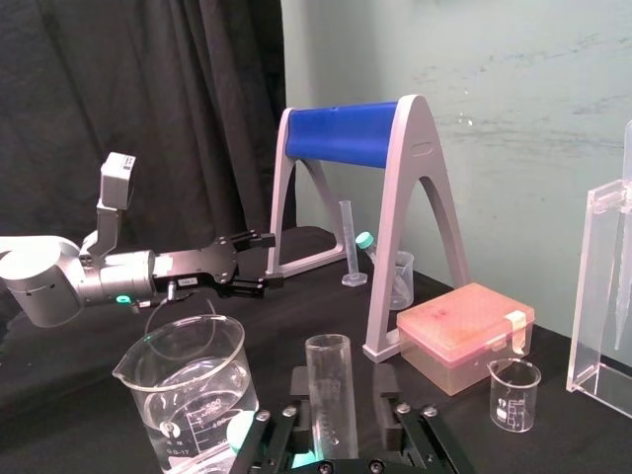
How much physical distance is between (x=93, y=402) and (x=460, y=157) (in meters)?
0.770

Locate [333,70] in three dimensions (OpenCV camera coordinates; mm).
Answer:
(40, -519, 1163)

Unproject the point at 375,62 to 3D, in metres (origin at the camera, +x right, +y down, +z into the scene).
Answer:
(0.142, -0.459, 0.982)

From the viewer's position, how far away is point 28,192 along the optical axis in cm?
112.6

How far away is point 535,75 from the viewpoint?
0.635 meters

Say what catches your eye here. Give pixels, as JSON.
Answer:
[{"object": "test tube", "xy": [331, 391]}]

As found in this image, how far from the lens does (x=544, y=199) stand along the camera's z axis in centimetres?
68.4

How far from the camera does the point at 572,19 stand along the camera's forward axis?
566 millimetres

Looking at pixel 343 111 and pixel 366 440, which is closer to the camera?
pixel 366 440

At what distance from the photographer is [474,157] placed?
0.794 m

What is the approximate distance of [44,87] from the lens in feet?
3.478

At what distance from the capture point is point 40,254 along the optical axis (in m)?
0.421

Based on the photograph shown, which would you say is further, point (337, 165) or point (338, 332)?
point (337, 165)

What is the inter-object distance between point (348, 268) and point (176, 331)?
390 millimetres

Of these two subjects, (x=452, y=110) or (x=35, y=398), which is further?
(x=452, y=110)

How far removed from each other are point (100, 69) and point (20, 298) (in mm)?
921

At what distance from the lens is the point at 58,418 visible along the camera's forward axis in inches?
16.54

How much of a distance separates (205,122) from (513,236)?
81.6 cm
